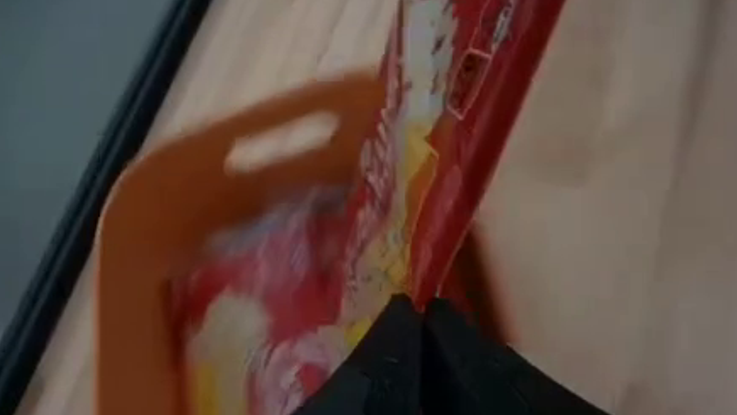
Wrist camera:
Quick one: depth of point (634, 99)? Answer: 36.0 cm
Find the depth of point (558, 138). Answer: 36.4 cm
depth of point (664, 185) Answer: 33.2 cm
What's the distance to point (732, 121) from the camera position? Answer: 33.7 cm
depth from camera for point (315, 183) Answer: 32.0 cm
